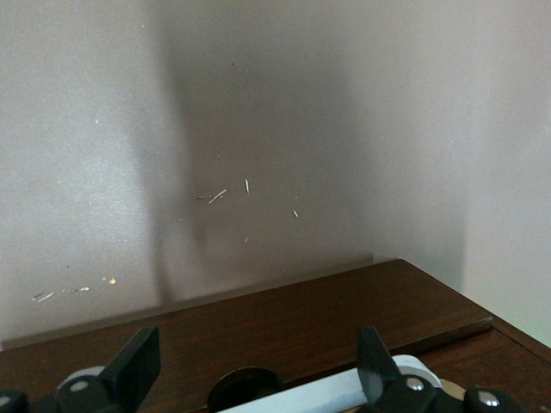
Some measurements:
Question: please estimate depth for the white handle at (318, 398)
Give it in meters.
Answer: About 0.137 m.

Question: Which is nearer in depth, the surface at (52, 47) or the surface at (349, 243)?
Answer: The surface at (52, 47) is closer.

Question: If I'm looking through this camera, how far away is the surface at (114, 250) in meters?
Answer: I'd say 0.243 m.

